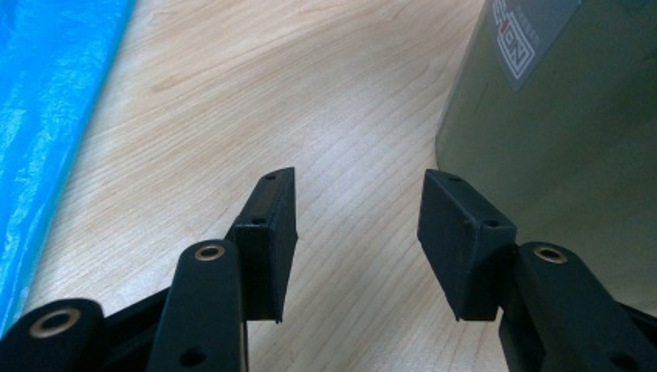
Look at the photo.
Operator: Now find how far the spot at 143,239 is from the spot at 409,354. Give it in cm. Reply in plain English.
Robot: They're about 13.0 cm apart.
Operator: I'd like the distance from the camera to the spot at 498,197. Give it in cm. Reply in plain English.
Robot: 13.2 cm, roughly.
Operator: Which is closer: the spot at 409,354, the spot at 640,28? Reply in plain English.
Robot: It's the spot at 640,28.
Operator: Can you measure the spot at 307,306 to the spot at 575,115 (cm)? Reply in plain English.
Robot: approx 12.0 cm
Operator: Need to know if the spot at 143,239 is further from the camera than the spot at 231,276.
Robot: Yes.
